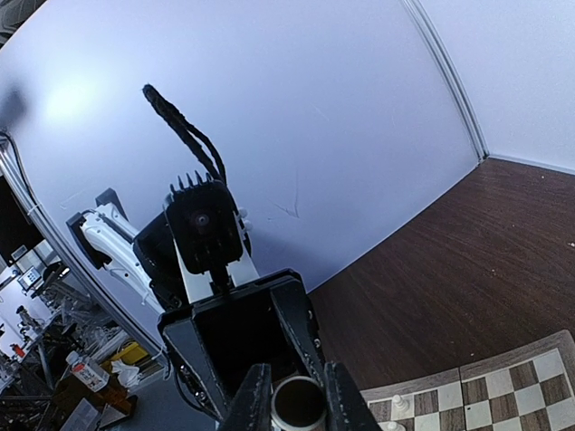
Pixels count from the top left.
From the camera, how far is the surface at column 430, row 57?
64.6 cm
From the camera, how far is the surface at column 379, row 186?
70.5 cm
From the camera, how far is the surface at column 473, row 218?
53.4 cm
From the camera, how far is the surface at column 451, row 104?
68.7 cm
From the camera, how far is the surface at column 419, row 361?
36.7 cm
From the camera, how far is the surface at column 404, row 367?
37.4 cm
